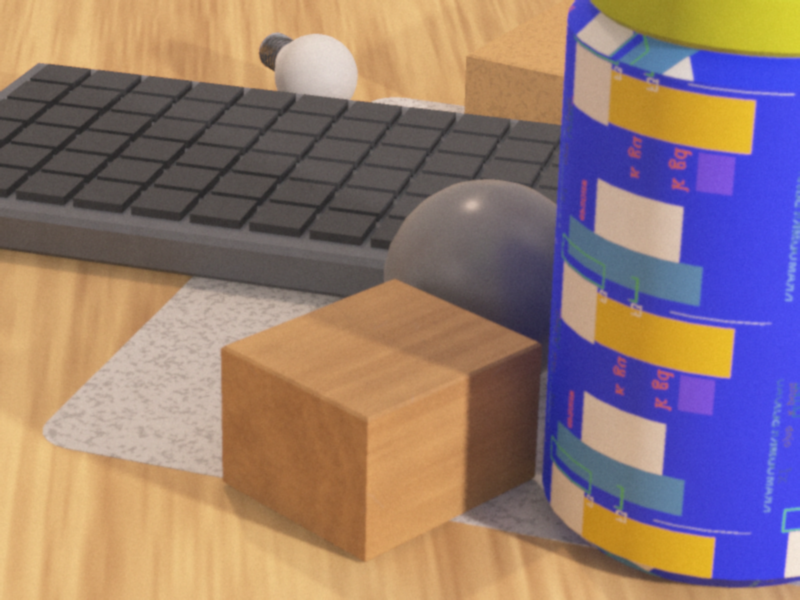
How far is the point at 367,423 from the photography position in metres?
0.525

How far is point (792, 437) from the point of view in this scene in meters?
0.513

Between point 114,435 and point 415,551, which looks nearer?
point 415,551

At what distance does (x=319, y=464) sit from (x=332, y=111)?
0.816 ft

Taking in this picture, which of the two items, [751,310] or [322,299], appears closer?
[751,310]

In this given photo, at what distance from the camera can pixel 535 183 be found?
72.3 cm

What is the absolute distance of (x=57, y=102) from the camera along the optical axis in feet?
2.555

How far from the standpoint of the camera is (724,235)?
49.2 centimetres

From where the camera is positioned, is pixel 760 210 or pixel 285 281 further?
pixel 285 281

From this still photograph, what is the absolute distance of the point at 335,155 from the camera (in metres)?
0.733

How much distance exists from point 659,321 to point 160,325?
0.196 m

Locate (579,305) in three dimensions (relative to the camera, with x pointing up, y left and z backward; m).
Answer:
(-0.001, -0.041, -0.524)

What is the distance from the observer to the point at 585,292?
0.520 metres

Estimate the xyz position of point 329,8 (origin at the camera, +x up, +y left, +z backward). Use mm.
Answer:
(118, 29, -926)

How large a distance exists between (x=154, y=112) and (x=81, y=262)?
3.46 inches

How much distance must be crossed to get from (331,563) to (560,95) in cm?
28.6

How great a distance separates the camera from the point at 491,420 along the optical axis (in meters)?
0.558
